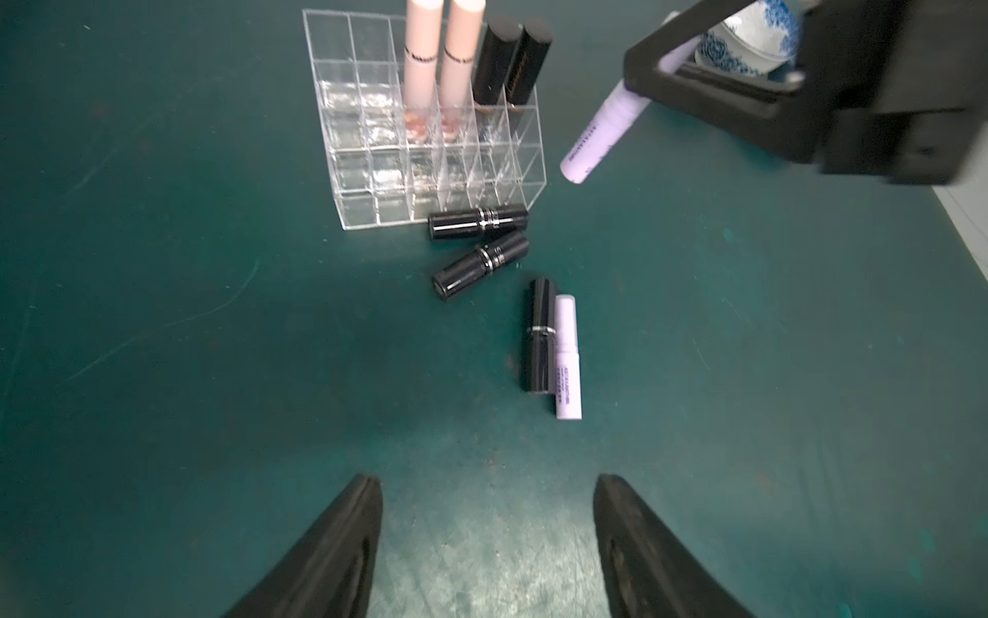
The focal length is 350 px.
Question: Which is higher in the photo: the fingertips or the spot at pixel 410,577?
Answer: The fingertips.

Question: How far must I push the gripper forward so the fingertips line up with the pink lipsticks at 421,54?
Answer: 0.18 m.

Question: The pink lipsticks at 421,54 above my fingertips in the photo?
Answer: Yes.

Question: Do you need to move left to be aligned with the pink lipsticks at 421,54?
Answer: Yes.

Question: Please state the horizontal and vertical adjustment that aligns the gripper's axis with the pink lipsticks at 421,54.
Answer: Left: 0.04 m, then up: 0.12 m.

